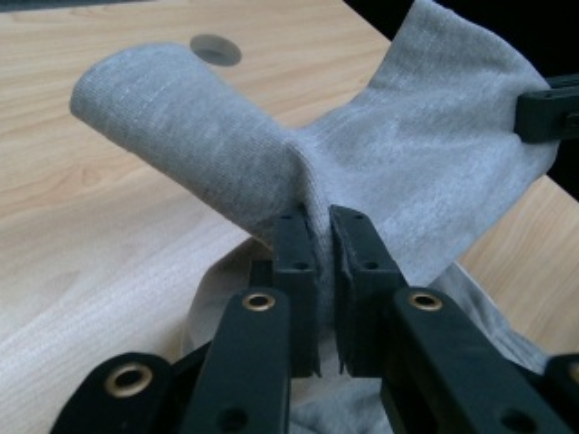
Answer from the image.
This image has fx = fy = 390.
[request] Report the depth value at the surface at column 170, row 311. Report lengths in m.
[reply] approx. 0.216 m
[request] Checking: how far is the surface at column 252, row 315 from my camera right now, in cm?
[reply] approx. 6.7 cm
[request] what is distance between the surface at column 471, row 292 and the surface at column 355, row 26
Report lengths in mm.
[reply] approx. 373 mm
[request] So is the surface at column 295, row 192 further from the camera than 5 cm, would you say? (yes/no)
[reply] yes
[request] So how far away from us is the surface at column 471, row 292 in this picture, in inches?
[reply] approx. 11.1 in
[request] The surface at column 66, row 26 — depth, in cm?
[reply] approx. 31.8 cm
